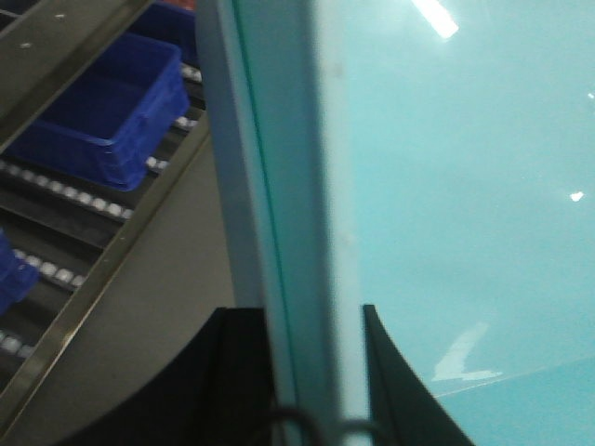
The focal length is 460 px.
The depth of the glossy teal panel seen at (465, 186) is 7.2 in.
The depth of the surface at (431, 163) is 6.9 in.
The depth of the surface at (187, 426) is 2.5 in.
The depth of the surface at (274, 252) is 3.6 in.
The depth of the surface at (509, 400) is 8.6 in.
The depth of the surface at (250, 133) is 4.0 in.
